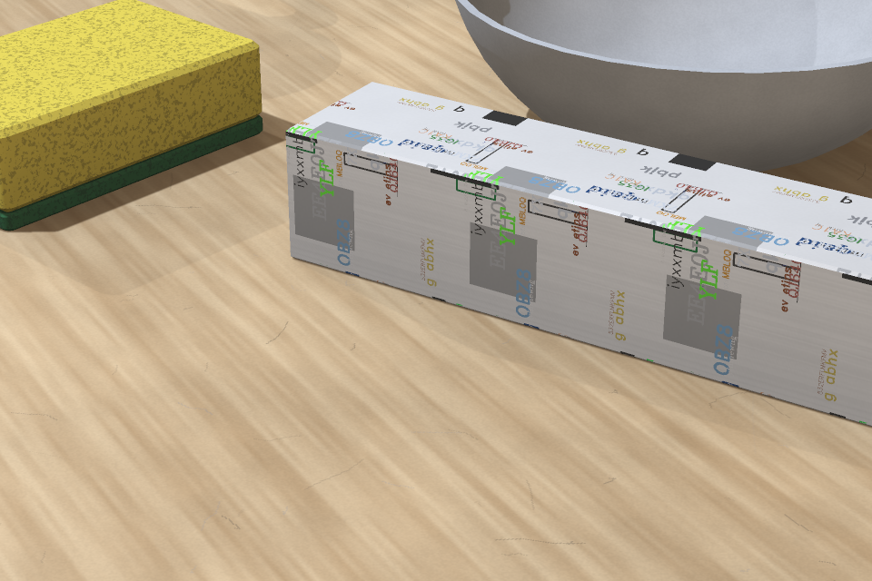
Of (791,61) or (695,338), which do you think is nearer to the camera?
(695,338)

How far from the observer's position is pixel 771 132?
59.1cm

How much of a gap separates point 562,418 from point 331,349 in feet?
0.234

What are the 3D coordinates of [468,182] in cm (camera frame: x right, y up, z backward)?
(0.9, 3.0, -53.5)

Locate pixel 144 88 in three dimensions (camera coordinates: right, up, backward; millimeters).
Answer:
(-93, 65, -621)

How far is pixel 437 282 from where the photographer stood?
1.823ft

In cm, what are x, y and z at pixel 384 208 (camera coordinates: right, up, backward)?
(-1.5, 2.3, -55.5)

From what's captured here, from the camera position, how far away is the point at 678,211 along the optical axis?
0.514 m

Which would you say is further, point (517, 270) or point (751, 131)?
point (751, 131)

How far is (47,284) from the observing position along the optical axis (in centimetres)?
56.8

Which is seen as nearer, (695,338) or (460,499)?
(460,499)

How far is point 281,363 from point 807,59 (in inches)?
10.41

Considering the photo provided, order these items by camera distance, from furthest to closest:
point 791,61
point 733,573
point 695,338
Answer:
point 791,61 > point 695,338 > point 733,573

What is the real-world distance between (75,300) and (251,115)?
0.126m

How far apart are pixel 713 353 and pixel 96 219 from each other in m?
0.206

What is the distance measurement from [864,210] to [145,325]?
0.200 metres

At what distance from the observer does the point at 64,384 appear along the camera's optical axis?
0.517 m

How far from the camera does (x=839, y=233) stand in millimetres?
501

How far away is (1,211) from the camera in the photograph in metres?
0.598

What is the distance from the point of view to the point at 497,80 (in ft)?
2.336

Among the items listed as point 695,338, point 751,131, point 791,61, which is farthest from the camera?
point 791,61

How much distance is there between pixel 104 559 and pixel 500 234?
0.497 feet

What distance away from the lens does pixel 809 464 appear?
482mm
